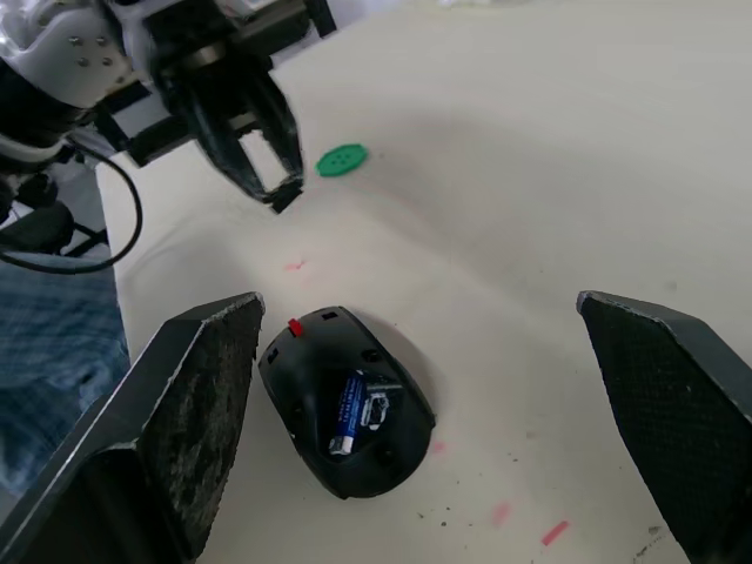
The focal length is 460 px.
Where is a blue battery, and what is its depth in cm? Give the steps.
Pixel: (350, 400)
Edges: (339, 453), (357, 375)
Span in pixels = sqrt((357 - 339)^2 + (453 - 375)^2) = 80 px
True span ≈ 3.3 cm
Distance from the camera = focal length * true span / span in pixels = 460 * 3.3 / 80 = 19.0 cm
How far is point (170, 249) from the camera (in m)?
0.399
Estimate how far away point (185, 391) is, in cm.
6.4
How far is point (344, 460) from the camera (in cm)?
18.7
